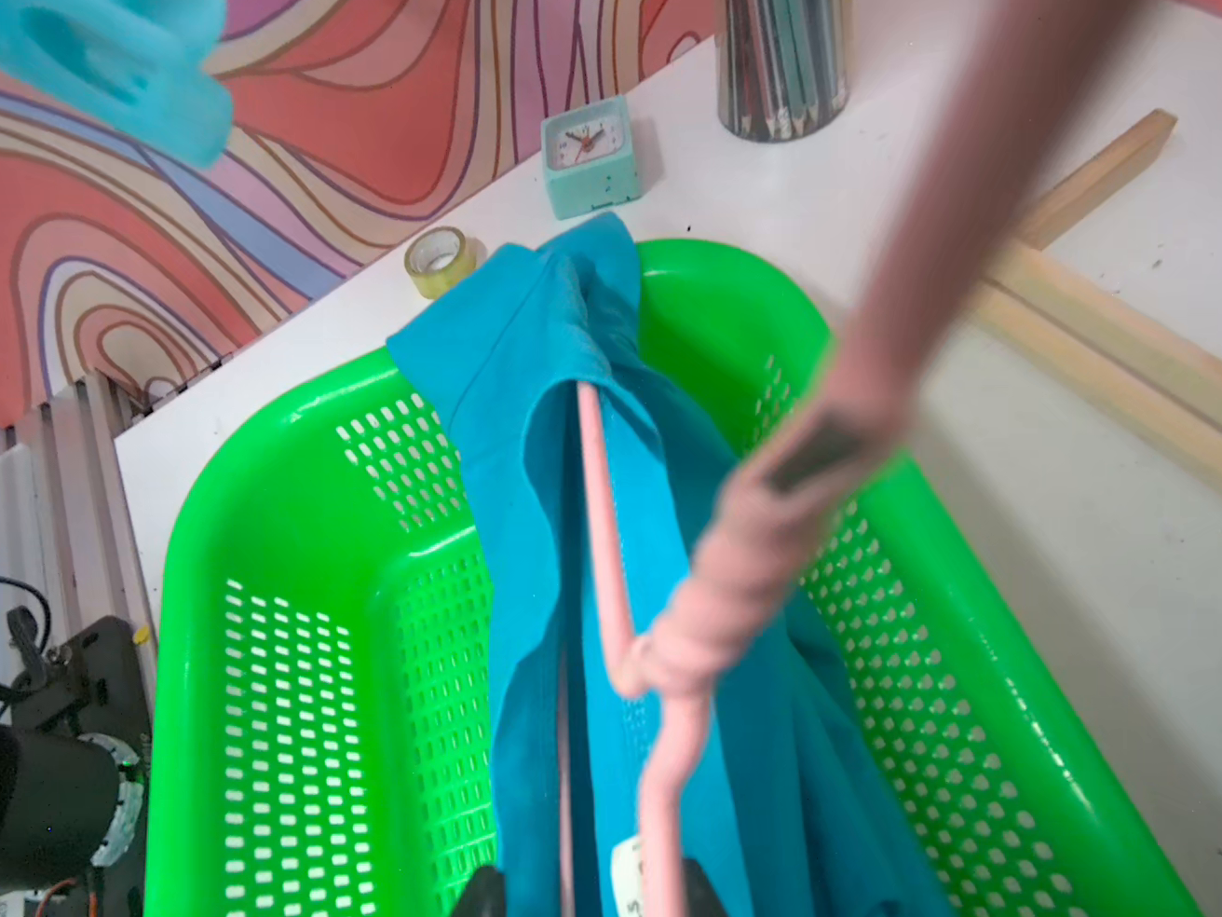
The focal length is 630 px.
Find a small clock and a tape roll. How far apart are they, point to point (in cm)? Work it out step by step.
Small clock: pixel (588, 164), depth: about 40.0 cm
Tape roll: pixel (441, 258), depth: about 42.3 cm
Offset across the image: about 11.0 cm
Depth offset = 42.3 - 40.0 = 2.3 cm
Distance = sqrt(offset across the image^2 + depth offset^2) = sqrt(11.0^2 + 2.3^2) = 11.2 cm
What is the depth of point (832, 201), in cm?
37.6
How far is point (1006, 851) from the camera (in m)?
0.173
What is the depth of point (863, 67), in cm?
42.0
